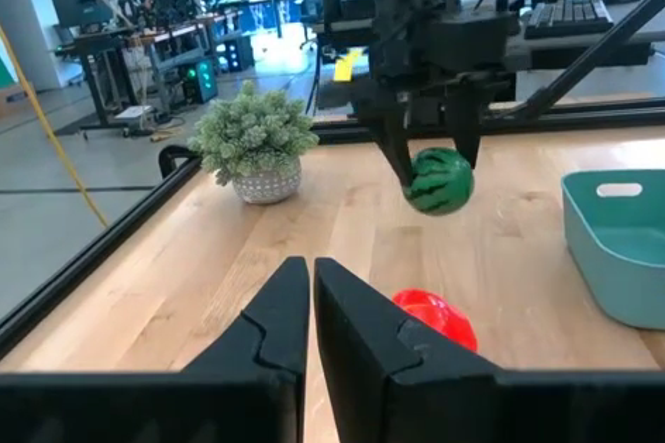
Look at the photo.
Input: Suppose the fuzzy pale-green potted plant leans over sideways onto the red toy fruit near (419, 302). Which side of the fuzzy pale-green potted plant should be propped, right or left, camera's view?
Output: Right.
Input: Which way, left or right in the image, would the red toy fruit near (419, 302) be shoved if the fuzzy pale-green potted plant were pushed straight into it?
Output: Right.
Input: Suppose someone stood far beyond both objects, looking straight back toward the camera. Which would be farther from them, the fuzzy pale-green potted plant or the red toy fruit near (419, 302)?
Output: The red toy fruit.
